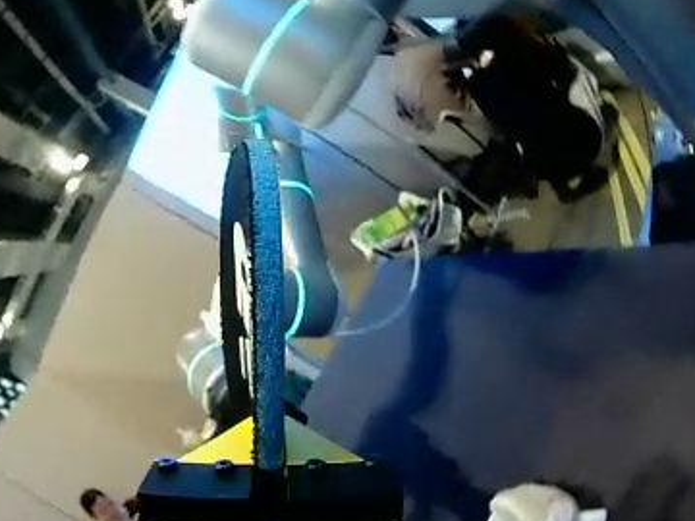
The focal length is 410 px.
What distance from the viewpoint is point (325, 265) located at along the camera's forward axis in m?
0.59

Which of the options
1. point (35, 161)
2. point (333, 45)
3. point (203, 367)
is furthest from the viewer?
point (35, 161)

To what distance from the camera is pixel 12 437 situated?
5.609 feet

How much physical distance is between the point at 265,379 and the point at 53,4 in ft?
20.46

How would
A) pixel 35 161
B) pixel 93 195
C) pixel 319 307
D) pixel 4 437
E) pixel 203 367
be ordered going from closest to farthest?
pixel 203 367 < pixel 319 307 < pixel 4 437 < pixel 35 161 < pixel 93 195

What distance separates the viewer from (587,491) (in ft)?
1.01

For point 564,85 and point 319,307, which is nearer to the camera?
point 319,307

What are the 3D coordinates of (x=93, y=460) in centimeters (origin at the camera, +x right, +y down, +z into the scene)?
(-156.0, 129.9, 200.7)

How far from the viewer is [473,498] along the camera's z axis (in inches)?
16.88

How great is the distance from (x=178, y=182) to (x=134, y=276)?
0.69 meters

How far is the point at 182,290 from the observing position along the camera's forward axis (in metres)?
2.27

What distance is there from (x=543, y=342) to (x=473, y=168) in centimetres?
192.0

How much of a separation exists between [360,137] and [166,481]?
7.365ft

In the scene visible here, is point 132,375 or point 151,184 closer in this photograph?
point 151,184

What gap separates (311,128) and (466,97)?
5.442ft

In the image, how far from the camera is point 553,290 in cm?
52.2

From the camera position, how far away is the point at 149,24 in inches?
233.61

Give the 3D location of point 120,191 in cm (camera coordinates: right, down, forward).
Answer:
(-130.2, -40.7, 208.8)

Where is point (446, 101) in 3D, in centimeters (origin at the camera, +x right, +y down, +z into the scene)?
(49.8, -75.2, 182.2)

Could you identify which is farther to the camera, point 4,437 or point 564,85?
point 4,437

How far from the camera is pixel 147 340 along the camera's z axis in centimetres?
227.1

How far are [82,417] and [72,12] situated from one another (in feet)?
17.81

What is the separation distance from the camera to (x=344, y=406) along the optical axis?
86.5 centimetres
